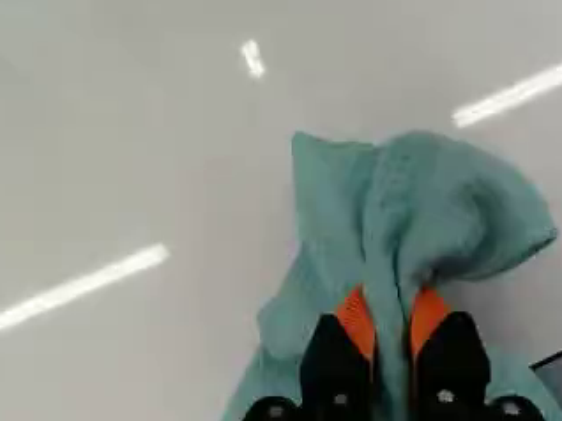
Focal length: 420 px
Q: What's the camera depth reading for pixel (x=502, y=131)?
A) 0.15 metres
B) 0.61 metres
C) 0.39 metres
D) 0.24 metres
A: D) 0.24 metres
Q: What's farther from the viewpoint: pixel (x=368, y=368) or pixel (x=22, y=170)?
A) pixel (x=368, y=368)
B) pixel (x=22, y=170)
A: B) pixel (x=22, y=170)
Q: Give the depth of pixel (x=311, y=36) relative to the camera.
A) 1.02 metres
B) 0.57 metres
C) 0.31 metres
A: C) 0.31 metres
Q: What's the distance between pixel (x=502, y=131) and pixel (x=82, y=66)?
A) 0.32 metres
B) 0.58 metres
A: A) 0.32 metres
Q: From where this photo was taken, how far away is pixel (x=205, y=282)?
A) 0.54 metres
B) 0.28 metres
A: B) 0.28 metres
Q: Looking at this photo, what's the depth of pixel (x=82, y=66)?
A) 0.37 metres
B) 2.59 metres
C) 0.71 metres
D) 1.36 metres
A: A) 0.37 metres
